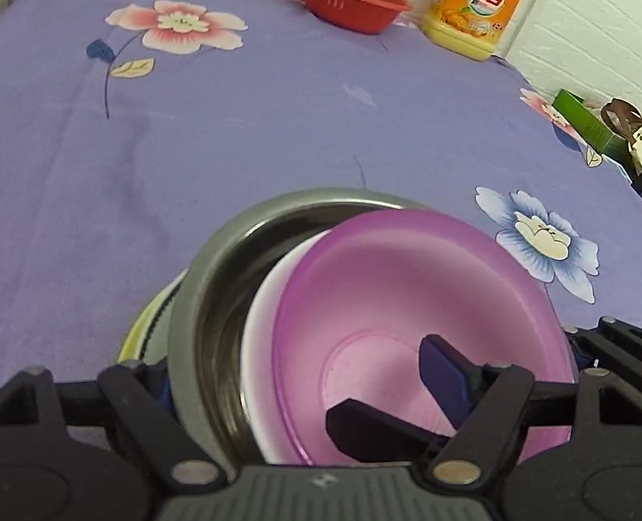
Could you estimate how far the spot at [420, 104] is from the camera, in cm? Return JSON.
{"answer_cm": 47.2}
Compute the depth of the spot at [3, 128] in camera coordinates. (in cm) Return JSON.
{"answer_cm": 23.9}
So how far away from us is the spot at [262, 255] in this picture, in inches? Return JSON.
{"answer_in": 5.9}
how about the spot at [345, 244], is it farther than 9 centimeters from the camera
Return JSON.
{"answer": true}
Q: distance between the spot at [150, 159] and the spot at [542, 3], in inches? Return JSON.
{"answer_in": 35.6}
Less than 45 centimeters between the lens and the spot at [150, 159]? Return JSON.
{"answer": true}
